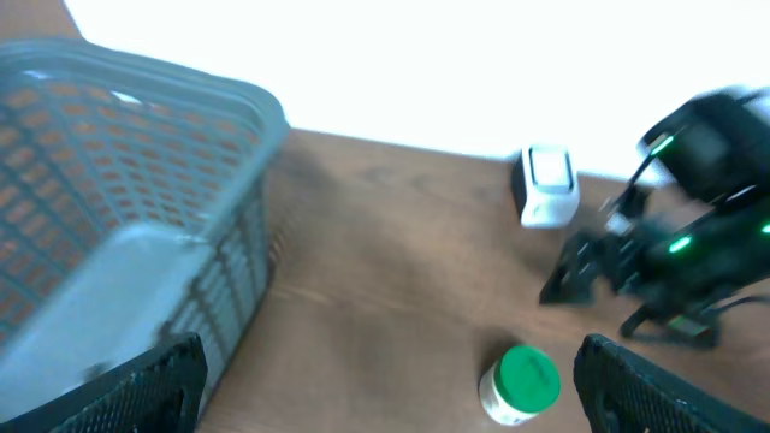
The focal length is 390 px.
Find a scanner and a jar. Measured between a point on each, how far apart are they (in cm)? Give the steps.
Scanner: at (548, 187), depth ≈ 62.4 cm
Jar: at (522, 384), depth ≈ 41.0 cm
Gap across the image ≈ 25.2 cm
Depth gap = 62.4 - 41.0 = 21.4 cm
Distance = √(gap across the image² + depth gap²) = √(25.2² + 21.4²) = 33.1 cm
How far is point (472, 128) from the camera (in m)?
0.711
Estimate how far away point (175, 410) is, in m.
0.088
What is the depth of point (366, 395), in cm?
46.7
